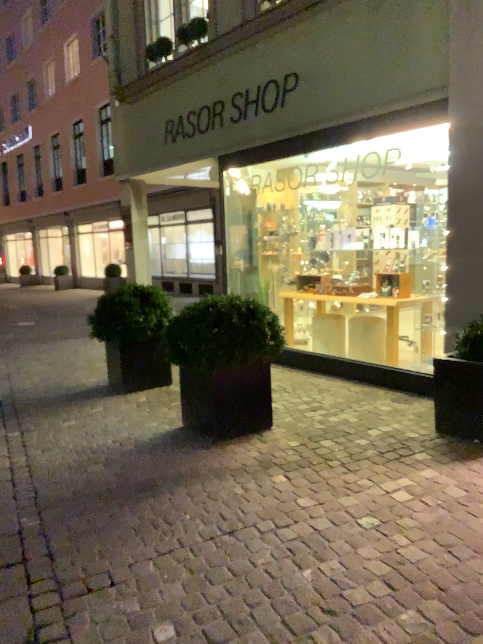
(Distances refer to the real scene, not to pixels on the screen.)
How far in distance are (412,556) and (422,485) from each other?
66 centimetres

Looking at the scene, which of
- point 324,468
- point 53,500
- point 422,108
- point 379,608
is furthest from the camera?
point 422,108

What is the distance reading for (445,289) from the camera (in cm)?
415

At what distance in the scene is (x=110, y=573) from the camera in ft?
7.26

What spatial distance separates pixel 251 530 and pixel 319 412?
1.77 metres

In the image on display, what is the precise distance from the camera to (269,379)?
16.3 ft

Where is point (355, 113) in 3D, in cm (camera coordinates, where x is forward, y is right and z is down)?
(468, 99, -175)

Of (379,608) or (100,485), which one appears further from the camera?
(100,485)

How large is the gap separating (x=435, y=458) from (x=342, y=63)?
3.44 m

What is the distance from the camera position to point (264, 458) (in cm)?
332

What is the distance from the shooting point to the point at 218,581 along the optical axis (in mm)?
2115

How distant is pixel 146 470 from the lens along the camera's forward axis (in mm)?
3238

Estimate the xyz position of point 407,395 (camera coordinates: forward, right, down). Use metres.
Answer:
(4.44, 1.38, 0.66)

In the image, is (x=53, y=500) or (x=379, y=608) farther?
(x=53, y=500)

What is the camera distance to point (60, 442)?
149 inches

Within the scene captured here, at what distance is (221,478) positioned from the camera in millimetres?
3064

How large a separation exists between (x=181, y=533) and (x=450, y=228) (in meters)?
2.95

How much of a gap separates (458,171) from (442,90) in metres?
0.65

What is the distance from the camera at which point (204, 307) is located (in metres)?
3.68

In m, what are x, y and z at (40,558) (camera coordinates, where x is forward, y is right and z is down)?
(2.35, -0.87, 1.06)

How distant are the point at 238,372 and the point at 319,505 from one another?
1.22m

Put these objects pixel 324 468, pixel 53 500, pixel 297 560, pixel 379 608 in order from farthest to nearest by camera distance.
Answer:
pixel 324 468, pixel 53 500, pixel 297 560, pixel 379 608
